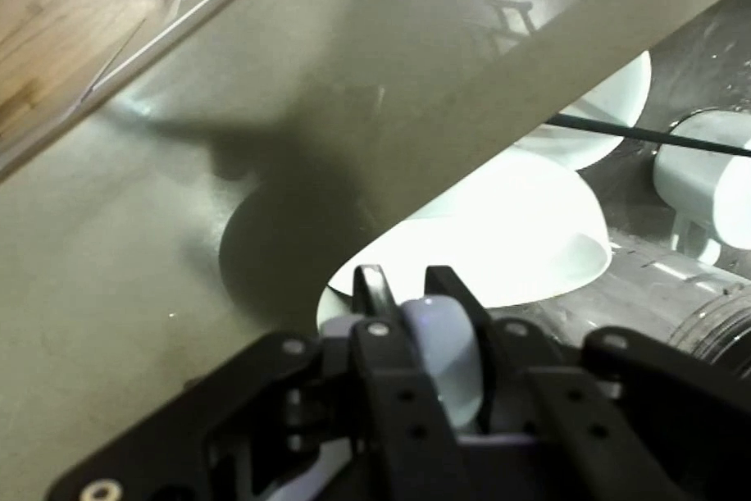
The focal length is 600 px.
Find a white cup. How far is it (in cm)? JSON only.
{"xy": [745, 200], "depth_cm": 39.2}
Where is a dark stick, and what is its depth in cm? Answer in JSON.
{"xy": [571, 122], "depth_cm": 33.2}
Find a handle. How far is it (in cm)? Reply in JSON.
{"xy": [705, 247], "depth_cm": 41.0}
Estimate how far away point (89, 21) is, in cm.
101.2
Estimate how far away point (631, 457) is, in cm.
8.1
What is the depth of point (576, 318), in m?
0.368
